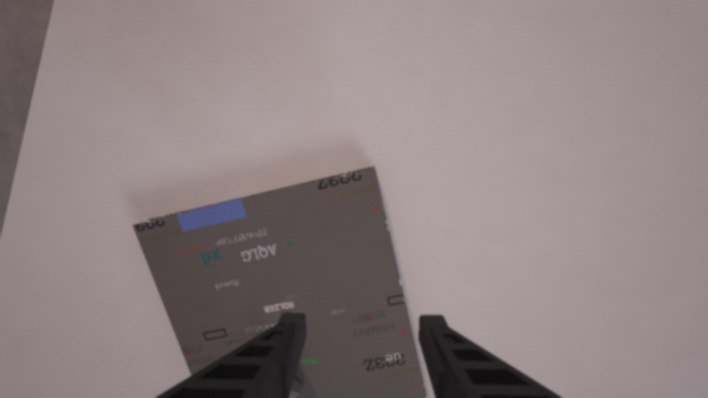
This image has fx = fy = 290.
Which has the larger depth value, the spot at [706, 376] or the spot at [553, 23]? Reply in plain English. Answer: The spot at [706, 376] is farther.
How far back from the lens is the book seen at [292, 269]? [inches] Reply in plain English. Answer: Approximately 7.1in.
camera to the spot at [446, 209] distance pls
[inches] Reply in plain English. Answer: It's about 7.2in away.
